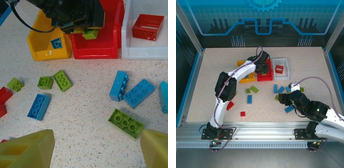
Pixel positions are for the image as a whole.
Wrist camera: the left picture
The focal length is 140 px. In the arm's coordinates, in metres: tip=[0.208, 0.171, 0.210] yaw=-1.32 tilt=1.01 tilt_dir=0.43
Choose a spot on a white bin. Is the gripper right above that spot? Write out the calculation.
White bin: pixel (150, 52)
Spot straight below the gripper: (126, 154)
Offset right in the picture ≈ 0.083 m
Offset up in the picture ≈ 0.202 m
Picture right, in the arm's axes = (cos(yaw), sin(yaw)) = (cos(-1.32), sin(-1.32)) = (0.248, -0.969)
Picture up, in the arm's axes = (-sin(yaw), cos(yaw)) = (0.969, 0.248)
Move = offset right × picture right + offset up × picture up = 0.083 × (0.248, -0.969) + 0.202 × (0.969, 0.248) = (0.216, -0.030) m
New position = tip + move = (0.208, 0.171) + (0.216, -0.030) = (0.424, 0.141) m
Length of the move = √(0.216² + (-0.030)²) = 0.218 m
Lined up (within 0.02 m)? 0.218 ≥ 0.02, so no
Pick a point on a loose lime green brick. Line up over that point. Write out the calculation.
Loose lime green brick: pixel (126, 123)
Spot straight below the gripper: (126, 154)
Offset right in the picture ≈ 0.008 m
Offset up in the picture ≈ 0.055 m
Picture right, in the arm's axes = (cos(yaw), sin(yaw)) = (cos(-1.32), sin(-1.32)) = (0.248, -0.969)
Picture up, in the arm's axes = (-sin(yaw), cos(yaw)) = (0.969, 0.248)
Move = offset right × picture right + offset up × picture up = 0.008 × (0.248, -0.969) + 0.055 × (0.969, 0.248) = (0.055, 0.006) m
New position = tip + move = (0.208, 0.171) + (0.055, 0.006) = (0.263, 0.177) m
Length of the move = √(0.055² + 0.006²) = 0.055 m
Already lined up (within 0.02 m)? 0.055 ≥ 0.02, so no
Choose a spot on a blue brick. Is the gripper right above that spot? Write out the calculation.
Blue brick: pixel (56, 42)
Spot straight below the gripper: (126, 154)
Offset right in the picture ≈ -0.177 m
Offset up in the picture ≈ 0.323 m
Picture right, in the arm's axes = (cos(yaw), sin(yaw)) = (cos(-1.32), sin(-1.32)) = (0.248, -0.969)
Picture up, in the arm's axes = (-sin(yaw), cos(yaw)) = (0.969, 0.248)
Move = offset right × picture right + offset up × picture up = -0.177 × (0.248, -0.969) + 0.323 × (0.969, 0.248) = (0.269, 0.252) m
New position = tip + move = (0.208, 0.171) + (0.269, 0.252) = (0.477, 0.423) m
Length of the move = √(0.269² + 0.252²) = 0.369 m
Lined up (within 0.02 m)? 0.369 ≥ 0.02, so no
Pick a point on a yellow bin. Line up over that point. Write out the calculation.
Yellow bin: pixel (42, 45)
Spot straight below the gripper: (126, 154)
Offset right in the picture ≈ -0.228 m
Offset up in the picture ≈ 0.322 m
Picture right, in the arm's axes = (cos(yaw), sin(yaw)) = (cos(-1.32), sin(-1.32)) = (0.248, -0.969)
Picture up, in the arm's axes = (-sin(yaw), cos(yaw)) = (0.969, 0.248)
Move = offset right × picture right + offset up × picture up = -0.228 × (0.248, -0.969) + 0.322 × (0.969, 0.248) = (0.255, 0.301) m
New position = tip + move = (0.208, 0.171) + (0.255, 0.301) = (0.463, 0.472) m
Length of the move = √(0.255² + 0.301²) = 0.394 m
Already lined up (within 0.02 m)? 0.394 ≥ 0.02, so no
